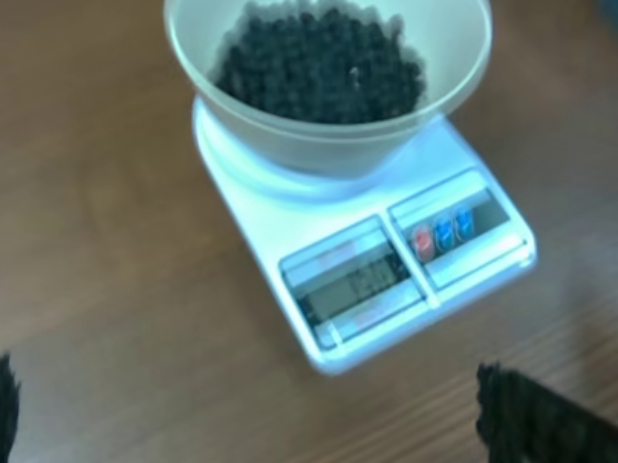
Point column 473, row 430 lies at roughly 270 millimeters from the camera.
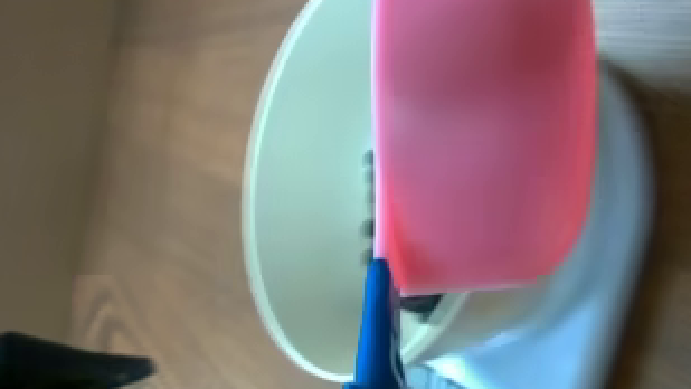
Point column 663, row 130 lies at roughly 285 millimeters from the camera.
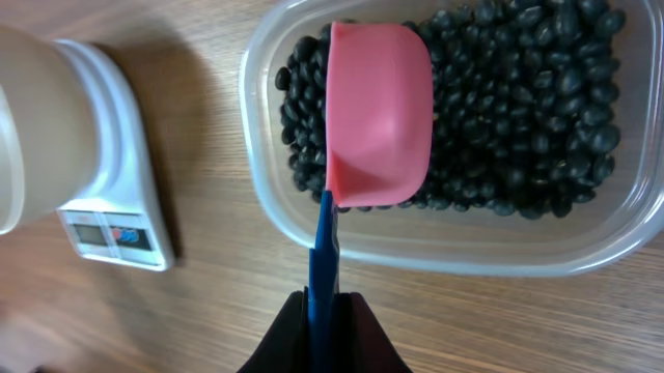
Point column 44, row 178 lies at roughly 236 millimeters from the camera.
